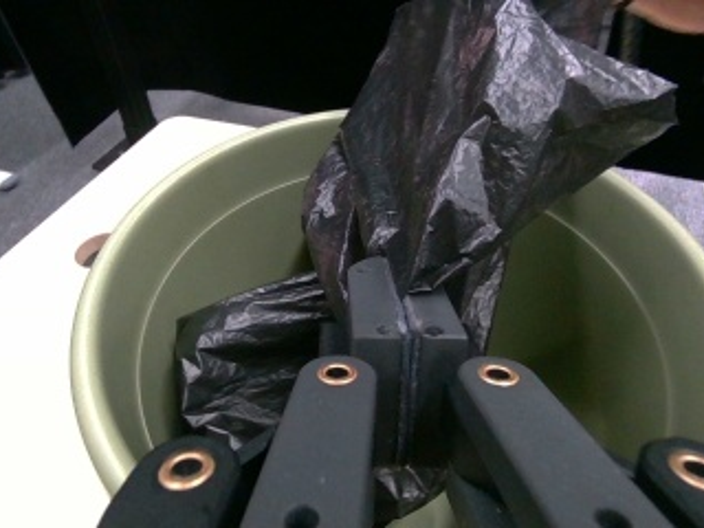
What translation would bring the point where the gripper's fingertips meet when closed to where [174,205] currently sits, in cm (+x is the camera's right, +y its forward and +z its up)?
(-8.3, 8.7, 3.2)

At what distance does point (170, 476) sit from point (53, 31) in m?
1.672

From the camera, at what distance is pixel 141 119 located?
163.0cm

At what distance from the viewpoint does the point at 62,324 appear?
0.394 metres

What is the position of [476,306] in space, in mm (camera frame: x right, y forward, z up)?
(30, 115, -10)

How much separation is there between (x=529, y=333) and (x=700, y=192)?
5.584 ft

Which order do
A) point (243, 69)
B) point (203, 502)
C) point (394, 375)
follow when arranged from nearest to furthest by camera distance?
point (203, 502)
point (394, 375)
point (243, 69)

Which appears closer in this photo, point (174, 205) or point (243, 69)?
point (174, 205)

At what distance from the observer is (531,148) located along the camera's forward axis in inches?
3.86

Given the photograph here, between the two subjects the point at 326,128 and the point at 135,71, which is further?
the point at 135,71

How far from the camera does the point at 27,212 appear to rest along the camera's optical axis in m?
1.544

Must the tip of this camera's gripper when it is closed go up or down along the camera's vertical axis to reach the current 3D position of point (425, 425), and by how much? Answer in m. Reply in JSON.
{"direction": "down", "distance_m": 0.021}

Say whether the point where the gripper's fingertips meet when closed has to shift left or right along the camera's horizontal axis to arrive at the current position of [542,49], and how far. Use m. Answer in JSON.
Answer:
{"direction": "right", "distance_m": 0.035}

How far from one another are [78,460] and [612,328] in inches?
13.03

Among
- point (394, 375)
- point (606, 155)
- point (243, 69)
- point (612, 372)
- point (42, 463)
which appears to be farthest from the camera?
point (243, 69)

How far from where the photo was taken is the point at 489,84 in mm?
100

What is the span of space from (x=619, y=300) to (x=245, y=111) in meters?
1.803

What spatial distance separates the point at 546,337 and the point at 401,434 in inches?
6.96

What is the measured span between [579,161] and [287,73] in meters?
1.466

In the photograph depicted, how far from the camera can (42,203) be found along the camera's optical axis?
157.3cm

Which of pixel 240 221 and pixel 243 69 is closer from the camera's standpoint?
pixel 240 221

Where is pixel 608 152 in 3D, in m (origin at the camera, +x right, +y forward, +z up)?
(0.059, 0.110, 0.026)

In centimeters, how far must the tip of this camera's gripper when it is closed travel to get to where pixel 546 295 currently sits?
15.1

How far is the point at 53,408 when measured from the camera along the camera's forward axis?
1.120 ft

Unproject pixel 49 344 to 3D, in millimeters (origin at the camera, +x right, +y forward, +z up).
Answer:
(-245, 380, -65)

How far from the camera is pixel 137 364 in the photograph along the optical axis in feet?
0.565

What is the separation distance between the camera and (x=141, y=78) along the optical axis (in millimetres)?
1607
